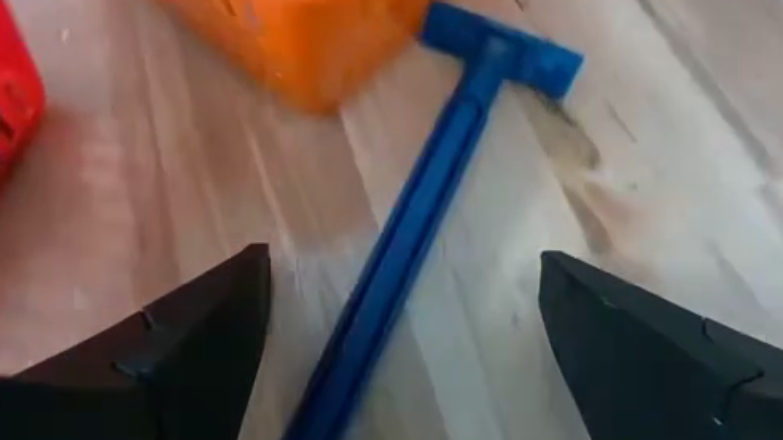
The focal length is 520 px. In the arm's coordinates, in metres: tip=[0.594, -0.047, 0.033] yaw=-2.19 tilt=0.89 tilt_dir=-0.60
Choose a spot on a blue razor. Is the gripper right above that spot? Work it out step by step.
Blue razor: pixel (430, 204)
Spot straight below the gripper: (409, 282)
Offset right in the image ≈ 0.004 m
Offset up in the image ≈ 0.013 m
Image right, in the arm's axes = (cos(yaw), sin(yaw)) = (cos(-2.19), sin(-2.19)) = (-0.580, -0.814)
Image up, in the arm's axes = (-sin(yaw), cos(yaw)) = (0.814, -0.580)
Move = offset right × image right + offset up × image up = 0.004 × (-0.580, -0.814) + 0.013 × (0.814, -0.580) = (0.008, -0.011) m
Target = tip + move = (0.594, -0.047) + (0.008, -0.011) = (0.602, -0.058) m
Distance to move = √(0.008² + (-0.011)²) = 0.014 m
Lined up (within 0.02 m)? 0.014 < 0.02, so yes
